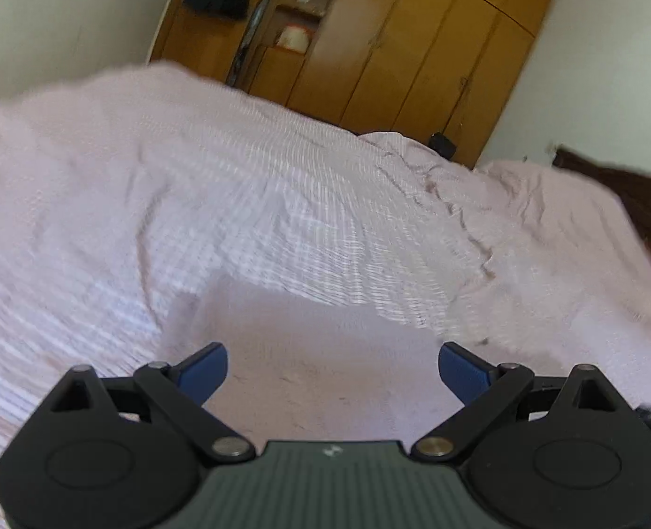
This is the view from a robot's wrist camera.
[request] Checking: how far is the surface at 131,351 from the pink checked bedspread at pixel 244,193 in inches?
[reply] 12.7 inches
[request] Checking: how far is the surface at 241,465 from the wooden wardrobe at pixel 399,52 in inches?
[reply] 119.3 inches
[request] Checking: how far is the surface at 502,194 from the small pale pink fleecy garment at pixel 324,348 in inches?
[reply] 53.4 inches
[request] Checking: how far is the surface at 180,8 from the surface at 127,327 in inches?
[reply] 143.1 inches
